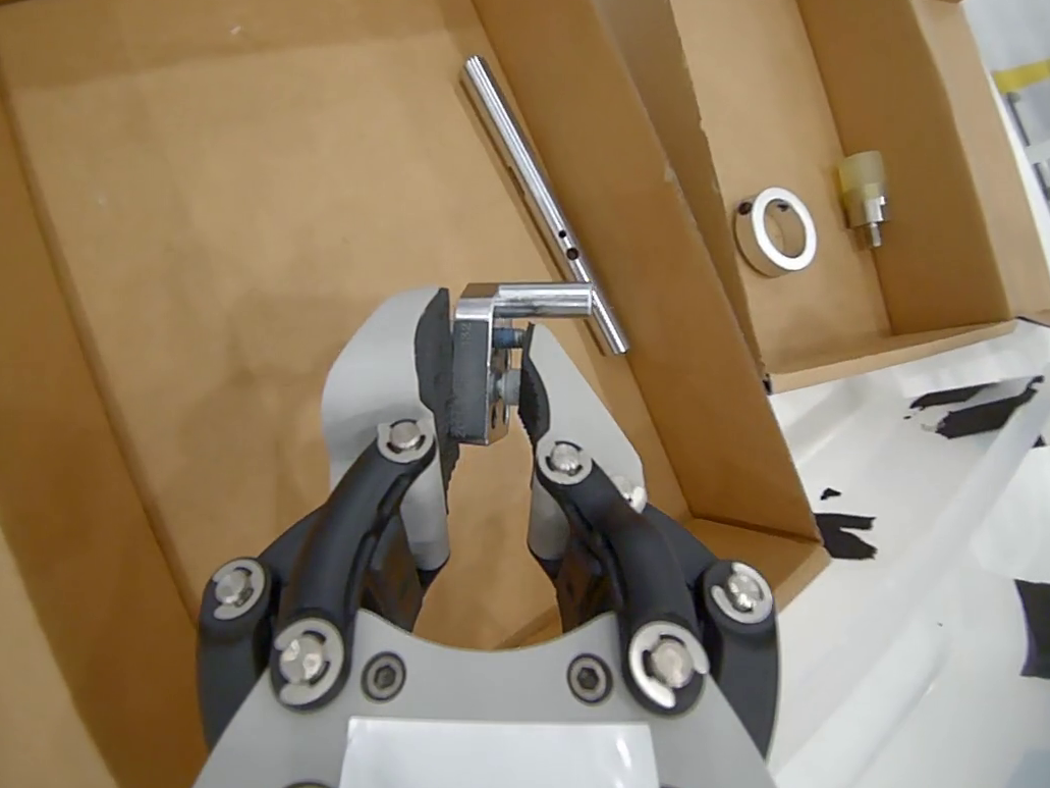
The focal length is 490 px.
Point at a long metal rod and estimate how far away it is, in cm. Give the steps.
Location: (487, 101)
Edge pixels: (467, 60), (621, 354)
Size in pixels = √((621 − 467)² + (354 − 60)²) = 332 px
Real size ≈ 15.2 cm
Depth = focal length × real size ÷ size in pixels = 490 × 15.2 ÷ 332 = 22.4 cm
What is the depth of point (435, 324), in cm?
12.1
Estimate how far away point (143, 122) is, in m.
0.179
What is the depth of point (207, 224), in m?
0.181
